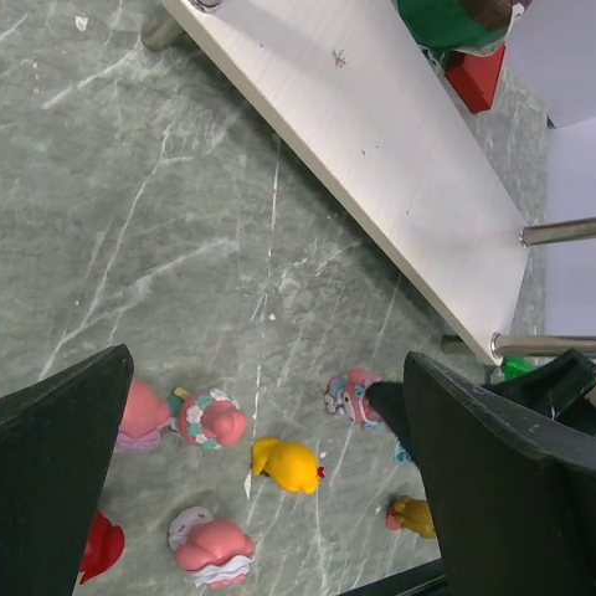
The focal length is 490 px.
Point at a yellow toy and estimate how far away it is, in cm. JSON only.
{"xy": [289, 465], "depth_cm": 37.1}
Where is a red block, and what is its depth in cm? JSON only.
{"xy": [474, 75], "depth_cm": 62.8}
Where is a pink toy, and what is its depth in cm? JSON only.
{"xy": [212, 546], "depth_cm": 32.0}
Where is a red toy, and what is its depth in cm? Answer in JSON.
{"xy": [107, 539], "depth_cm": 27.6}
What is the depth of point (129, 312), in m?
0.340
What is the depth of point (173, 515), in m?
0.356
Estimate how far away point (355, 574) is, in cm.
48.1
